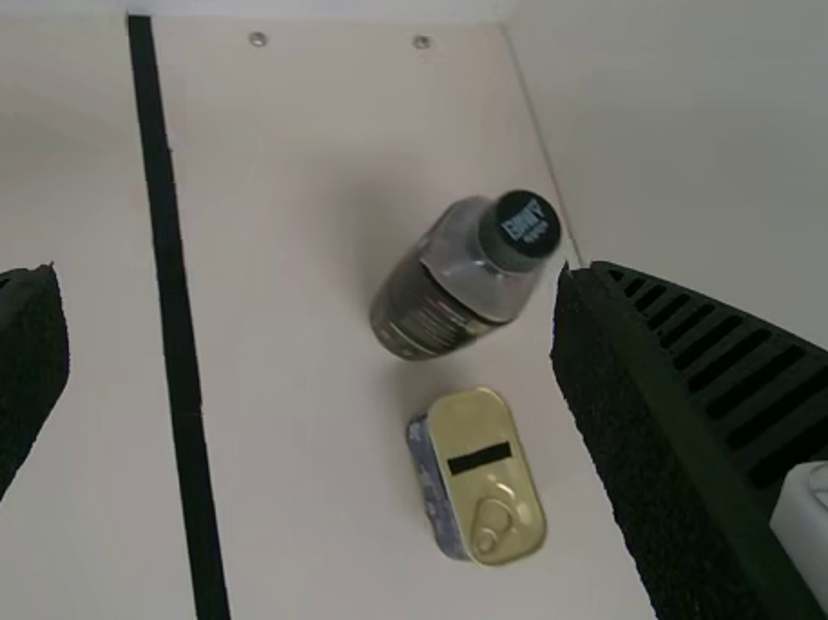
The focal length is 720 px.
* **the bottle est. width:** 0.06 meters.
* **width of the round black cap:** 0.04 meters.
